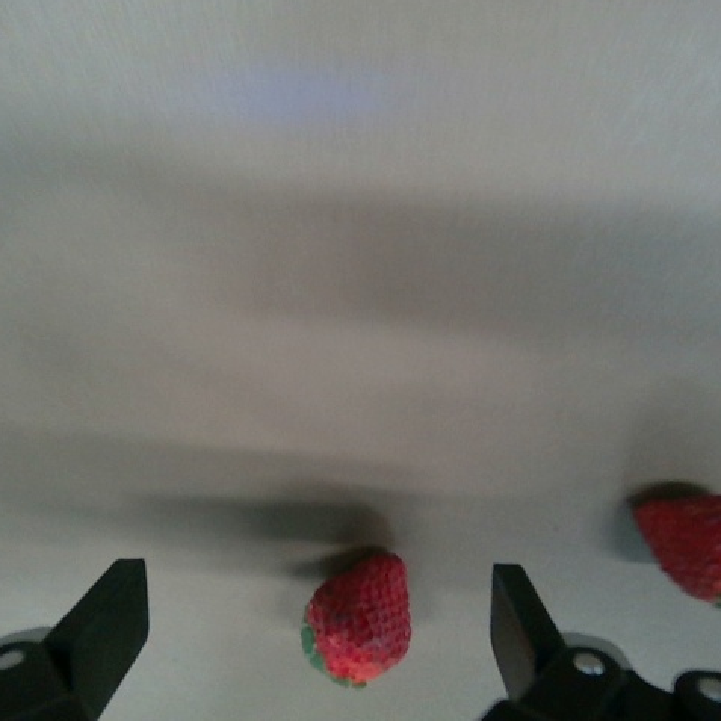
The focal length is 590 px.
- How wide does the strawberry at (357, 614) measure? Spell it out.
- three centimetres
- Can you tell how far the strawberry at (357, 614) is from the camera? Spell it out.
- seventeen centimetres
